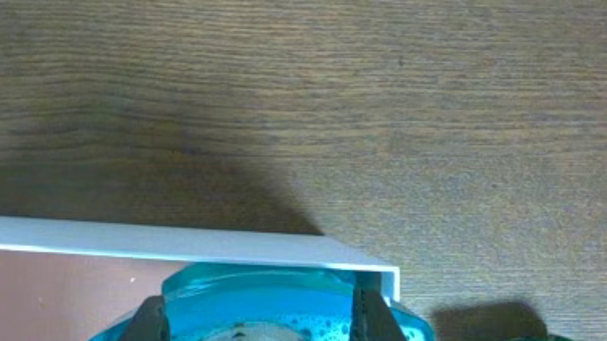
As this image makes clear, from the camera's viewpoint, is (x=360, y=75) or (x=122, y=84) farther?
(x=360, y=75)

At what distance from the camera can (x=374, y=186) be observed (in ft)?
0.927

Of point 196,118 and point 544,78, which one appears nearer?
point 196,118

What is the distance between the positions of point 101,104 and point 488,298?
0.225 m

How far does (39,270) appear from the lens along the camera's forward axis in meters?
0.245

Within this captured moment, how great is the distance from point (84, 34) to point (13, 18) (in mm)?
37

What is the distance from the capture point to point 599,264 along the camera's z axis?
0.310m

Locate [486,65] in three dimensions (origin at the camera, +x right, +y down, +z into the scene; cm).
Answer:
(9.8, -5.8, 29.6)

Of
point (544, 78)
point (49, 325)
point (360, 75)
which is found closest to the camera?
point (49, 325)

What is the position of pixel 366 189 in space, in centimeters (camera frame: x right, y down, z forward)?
(3.2, 1.0, 28.2)

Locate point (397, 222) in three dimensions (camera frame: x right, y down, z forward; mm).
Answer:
(48, 26, 285)

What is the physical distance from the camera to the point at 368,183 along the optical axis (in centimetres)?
28.2

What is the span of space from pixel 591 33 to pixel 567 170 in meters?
0.079

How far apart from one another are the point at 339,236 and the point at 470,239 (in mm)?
71

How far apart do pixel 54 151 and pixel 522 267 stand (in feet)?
0.823

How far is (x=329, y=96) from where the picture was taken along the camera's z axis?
0.277 metres

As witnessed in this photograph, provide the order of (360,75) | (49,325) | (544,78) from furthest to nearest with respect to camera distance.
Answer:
(544,78) → (360,75) → (49,325)

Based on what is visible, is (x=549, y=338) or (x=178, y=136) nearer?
(x=178, y=136)

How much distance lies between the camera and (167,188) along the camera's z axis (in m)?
0.259

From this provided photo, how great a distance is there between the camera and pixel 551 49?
1.000ft

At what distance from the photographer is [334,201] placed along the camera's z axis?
27.8cm

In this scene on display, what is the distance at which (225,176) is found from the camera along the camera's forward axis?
26.5 centimetres

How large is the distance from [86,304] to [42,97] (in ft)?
0.344
